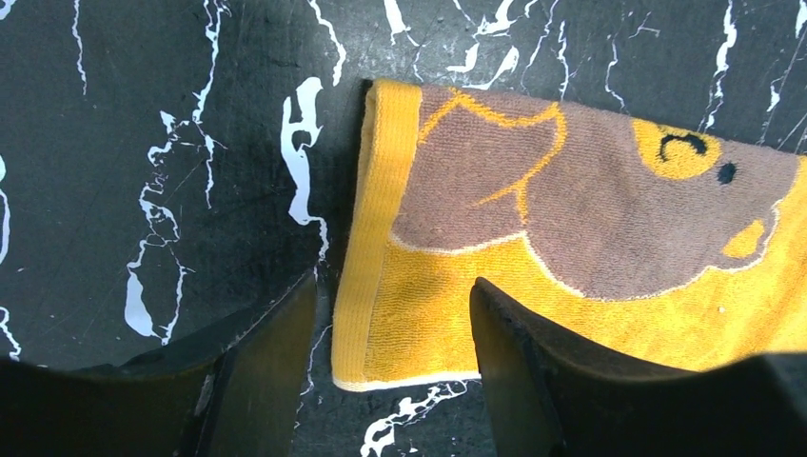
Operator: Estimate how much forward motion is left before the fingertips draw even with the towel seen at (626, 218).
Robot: The towel seen at (626, 218): 4.0 cm.
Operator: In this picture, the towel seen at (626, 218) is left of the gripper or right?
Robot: Right!
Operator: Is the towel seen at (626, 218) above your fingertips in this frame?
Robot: Yes.
